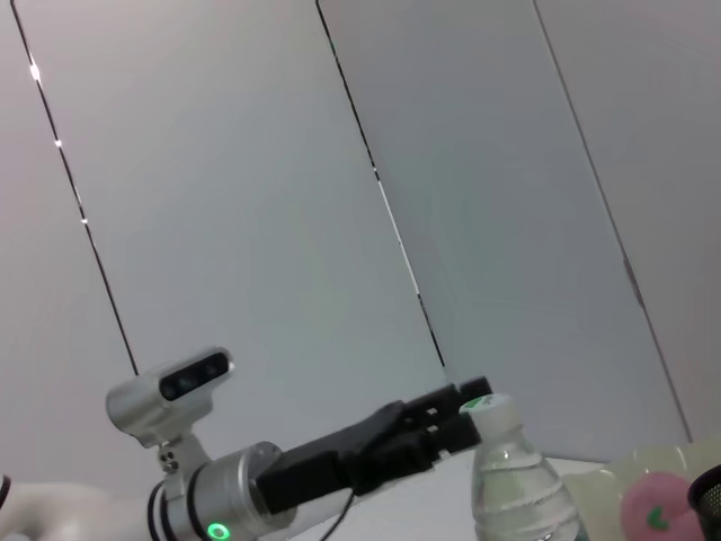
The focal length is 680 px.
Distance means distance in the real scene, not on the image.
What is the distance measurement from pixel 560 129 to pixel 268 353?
1.535ft

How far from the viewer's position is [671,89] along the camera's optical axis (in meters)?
0.542

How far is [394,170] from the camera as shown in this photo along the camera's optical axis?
0.950 m

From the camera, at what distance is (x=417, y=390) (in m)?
0.974

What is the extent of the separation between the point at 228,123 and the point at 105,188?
18.2 centimetres

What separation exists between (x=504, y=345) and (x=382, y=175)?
0.307m

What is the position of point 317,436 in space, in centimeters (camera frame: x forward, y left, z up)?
(90.9, 6.8, -21.9)

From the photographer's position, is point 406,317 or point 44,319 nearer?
point 44,319

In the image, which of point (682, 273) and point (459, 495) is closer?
point (682, 273)

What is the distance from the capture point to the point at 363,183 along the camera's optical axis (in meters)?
0.987

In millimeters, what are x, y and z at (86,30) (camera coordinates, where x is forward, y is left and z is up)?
(864, 353, 302)

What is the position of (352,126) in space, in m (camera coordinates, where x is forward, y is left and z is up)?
(0.992, 0.023, 0.211)

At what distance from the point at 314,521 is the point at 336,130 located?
0.536 metres

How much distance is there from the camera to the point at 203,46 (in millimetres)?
921

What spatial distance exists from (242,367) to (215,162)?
10.74 inches

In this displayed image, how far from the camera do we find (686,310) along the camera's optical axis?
0.593 metres

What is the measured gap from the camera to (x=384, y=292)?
977 mm

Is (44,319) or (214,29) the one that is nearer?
(44,319)

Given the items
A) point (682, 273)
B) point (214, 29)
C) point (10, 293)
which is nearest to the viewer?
point (682, 273)

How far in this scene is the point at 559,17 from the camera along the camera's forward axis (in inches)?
24.38

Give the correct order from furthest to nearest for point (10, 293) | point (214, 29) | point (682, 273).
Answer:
point (214, 29) → point (10, 293) → point (682, 273)

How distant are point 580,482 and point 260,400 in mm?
453

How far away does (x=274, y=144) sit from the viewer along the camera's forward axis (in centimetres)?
94.1
